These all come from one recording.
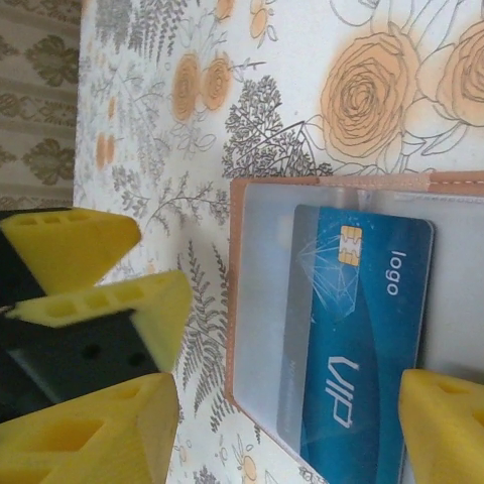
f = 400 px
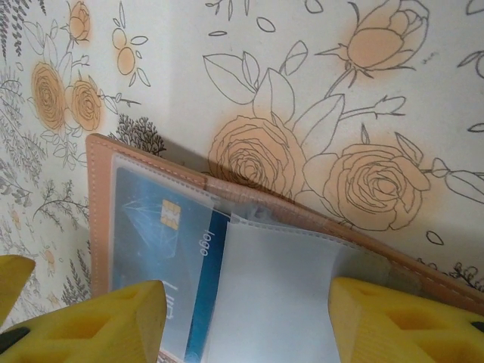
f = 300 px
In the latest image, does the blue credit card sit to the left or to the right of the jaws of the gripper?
left
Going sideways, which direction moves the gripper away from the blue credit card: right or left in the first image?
left
